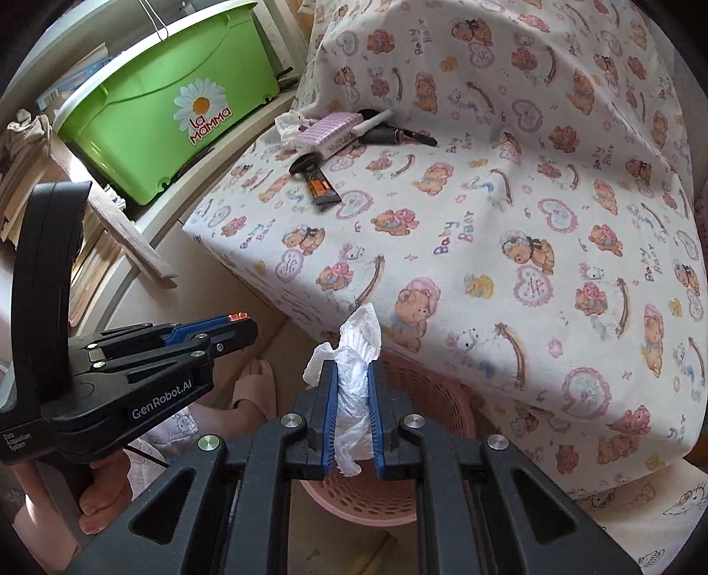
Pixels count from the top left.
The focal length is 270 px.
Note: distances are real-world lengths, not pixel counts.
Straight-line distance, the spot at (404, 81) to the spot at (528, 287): 9.7 in.
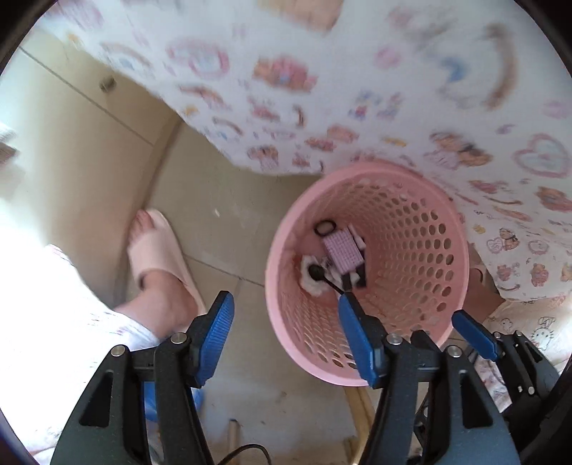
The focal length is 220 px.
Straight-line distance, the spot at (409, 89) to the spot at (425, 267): 11.2 in.
